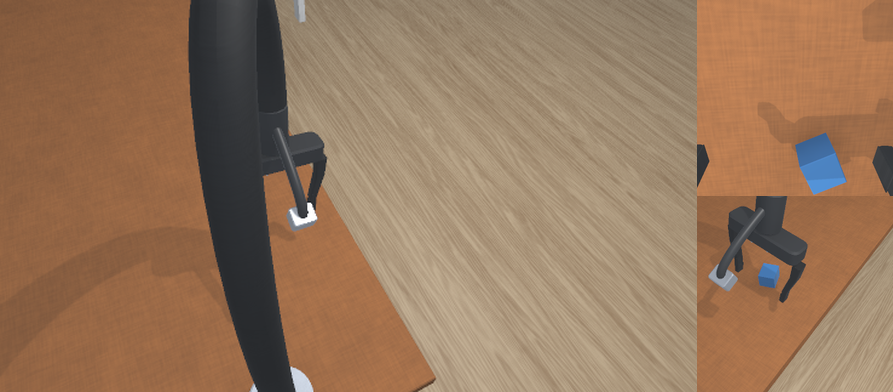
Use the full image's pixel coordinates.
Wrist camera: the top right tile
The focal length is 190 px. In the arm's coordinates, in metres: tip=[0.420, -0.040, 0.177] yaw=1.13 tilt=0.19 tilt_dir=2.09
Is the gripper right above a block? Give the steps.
Block: pixel (820, 163)
Where the gripper would land: (782, 100)
Gap right in the picture ≈ 0.034 m
Gap up in the picture ≈ -0.053 m
Picture right, in the arm's axes = (cos(yaw), sin(yaw)) = (cos(1.13), sin(1.13)) = (0.427, 0.904)
Picture up, in the arm's axes = (-sin(yaw), cos(yaw)) = (-0.904, 0.427)
Move = gap right × picture right + gap up × picture up = 0.034 × (0.427, 0.904) + (-0.053) × (-0.904, 0.427) = (0.062, 0.008) m
New position = tip + move = (0.420, -0.040) + (0.062, 0.008) = (0.482, -0.032) m
Distance to move = √(0.062² + 0.008²) = 0.063 m
Lined up (within 0.02 m)? 0.063 ≥ 0.02, so no
